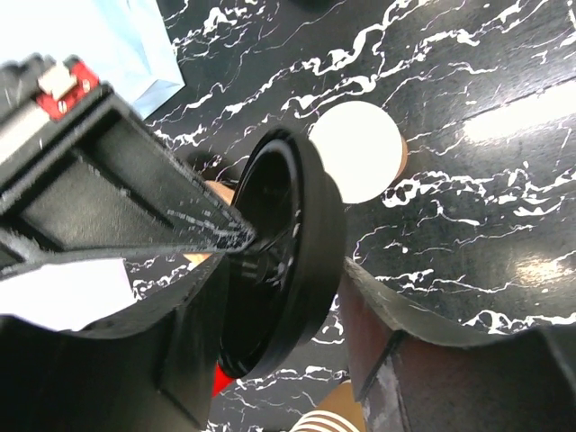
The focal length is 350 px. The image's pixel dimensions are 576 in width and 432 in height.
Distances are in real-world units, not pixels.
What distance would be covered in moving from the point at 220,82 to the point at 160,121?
13.3 cm

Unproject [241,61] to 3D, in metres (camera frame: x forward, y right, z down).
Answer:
(0.465, -0.063, -0.210)

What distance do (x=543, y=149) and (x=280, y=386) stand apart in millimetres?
434

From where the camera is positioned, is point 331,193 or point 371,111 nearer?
point 331,193

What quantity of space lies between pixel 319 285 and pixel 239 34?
1.497 ft

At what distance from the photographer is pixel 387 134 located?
0.292 metres

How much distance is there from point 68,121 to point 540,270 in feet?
1.269

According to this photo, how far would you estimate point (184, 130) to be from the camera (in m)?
0.532

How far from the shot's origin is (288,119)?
0.442m

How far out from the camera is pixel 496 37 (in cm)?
32.3

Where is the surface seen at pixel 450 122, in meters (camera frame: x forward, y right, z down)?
(0.352, 0.163, -0.097)

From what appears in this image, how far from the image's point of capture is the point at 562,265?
321 mm

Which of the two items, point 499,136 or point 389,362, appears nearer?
point 389,362

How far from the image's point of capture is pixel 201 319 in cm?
9.4

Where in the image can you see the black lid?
(280, 271)

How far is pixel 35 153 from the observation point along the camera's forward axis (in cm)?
11.3

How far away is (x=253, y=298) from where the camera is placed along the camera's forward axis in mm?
147

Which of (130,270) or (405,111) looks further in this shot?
(130,270)
